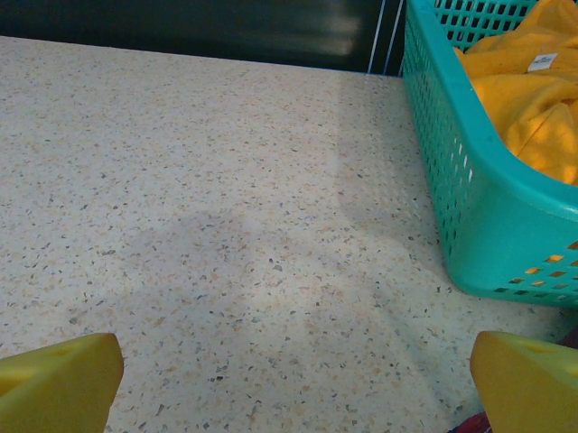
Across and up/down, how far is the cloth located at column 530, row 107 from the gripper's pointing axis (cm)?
It's 12.9 cm right and 4.3 cm up in the gripper's frame.

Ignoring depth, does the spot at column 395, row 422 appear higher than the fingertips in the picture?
No.

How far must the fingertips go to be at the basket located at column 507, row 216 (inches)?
roughly 4.0 in

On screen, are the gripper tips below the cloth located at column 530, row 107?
Yes.

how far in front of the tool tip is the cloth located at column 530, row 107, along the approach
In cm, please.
13.1 cm or so.

